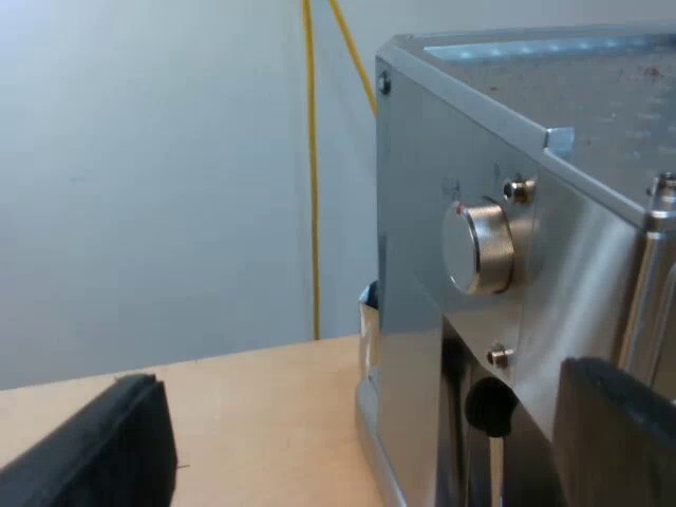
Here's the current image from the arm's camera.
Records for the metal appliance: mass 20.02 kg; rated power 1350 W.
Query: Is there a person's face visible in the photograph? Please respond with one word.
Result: No
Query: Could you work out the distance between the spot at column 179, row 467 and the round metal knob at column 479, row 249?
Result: 15.0 inches
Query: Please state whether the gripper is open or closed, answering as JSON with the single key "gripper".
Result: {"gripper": "open"}
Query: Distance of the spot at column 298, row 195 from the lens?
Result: 43.4 inches
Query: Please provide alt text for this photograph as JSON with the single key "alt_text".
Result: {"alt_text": "A shiny metal appliance with a round dial stands on a pale wooden surface before a light wall, with dark gripper fingers at the lower edges."}
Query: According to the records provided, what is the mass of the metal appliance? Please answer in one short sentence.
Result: The mass of the metal appliance is 20.02 kg.
